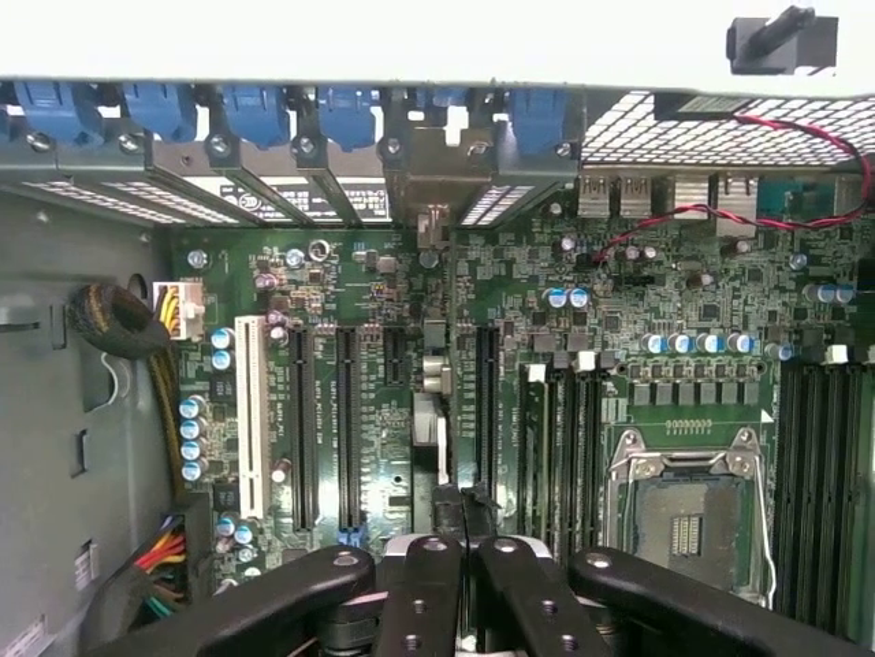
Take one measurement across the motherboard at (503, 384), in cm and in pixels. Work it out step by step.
Physical span ≈ 30.4 cm
Edge pixels: (181, 374), (845, 396)
Apparent span = √((845 - 181)² + (396 - 374)²) = 664 px
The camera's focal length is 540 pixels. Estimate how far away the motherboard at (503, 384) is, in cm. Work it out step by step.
Distance = focal length · physical span / apparent span = 540 · 30.4 / 664 = 24.7 cm
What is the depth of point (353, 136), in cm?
12.0
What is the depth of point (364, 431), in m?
0.241
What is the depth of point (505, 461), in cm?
24.5
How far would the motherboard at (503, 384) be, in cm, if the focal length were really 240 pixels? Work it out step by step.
Distance = focal length · physical span / apparent span = 240 · 30.4 / 664 = 11.0 cm
